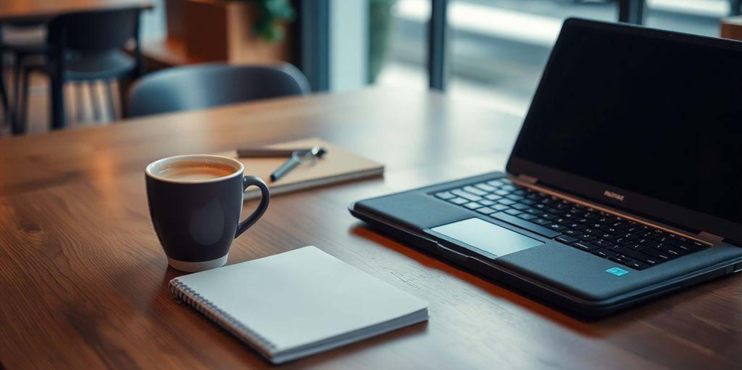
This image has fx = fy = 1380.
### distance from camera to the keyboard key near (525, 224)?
Approx. 125.4 cm.

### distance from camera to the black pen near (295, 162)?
Approx. 147.6 cm.

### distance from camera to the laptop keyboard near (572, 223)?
Approx. 125.4 cm.

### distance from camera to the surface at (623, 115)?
Approx. 131.5 cm.

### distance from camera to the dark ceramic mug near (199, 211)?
Approx. 115.5 cm.

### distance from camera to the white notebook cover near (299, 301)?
Approx. 110.7 cm.

